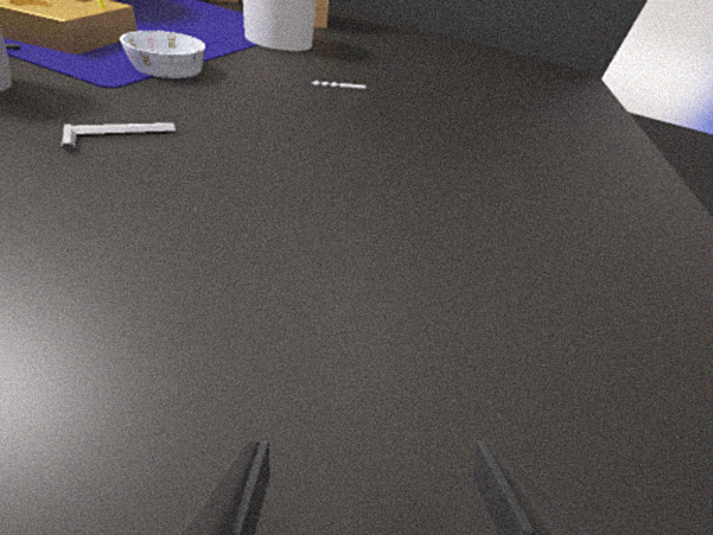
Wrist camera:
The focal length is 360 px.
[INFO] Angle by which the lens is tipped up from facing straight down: 47°
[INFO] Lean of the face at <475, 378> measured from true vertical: 90°
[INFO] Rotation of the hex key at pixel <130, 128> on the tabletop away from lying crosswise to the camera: 26°
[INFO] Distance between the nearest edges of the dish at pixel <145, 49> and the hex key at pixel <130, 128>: 4 in
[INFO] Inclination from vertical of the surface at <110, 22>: 0°
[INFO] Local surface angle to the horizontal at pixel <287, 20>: 89°
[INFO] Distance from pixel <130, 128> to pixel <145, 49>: 7 in
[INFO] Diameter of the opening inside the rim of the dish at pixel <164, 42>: 3 in
